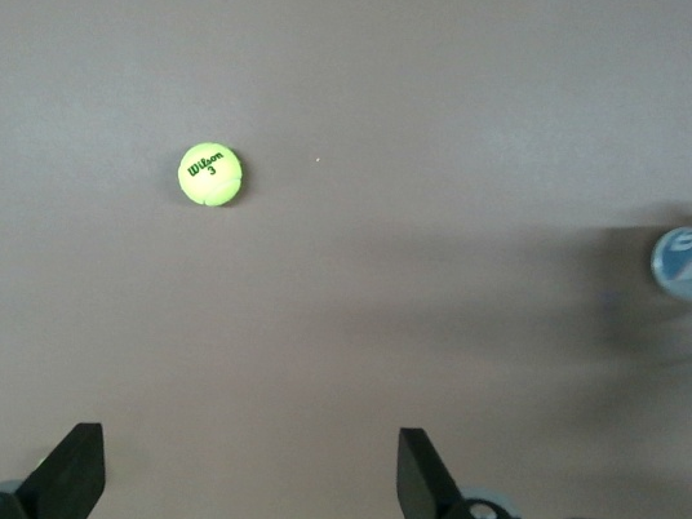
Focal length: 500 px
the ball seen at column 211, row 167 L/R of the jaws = Left
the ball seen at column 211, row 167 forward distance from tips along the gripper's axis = 0.380 metres
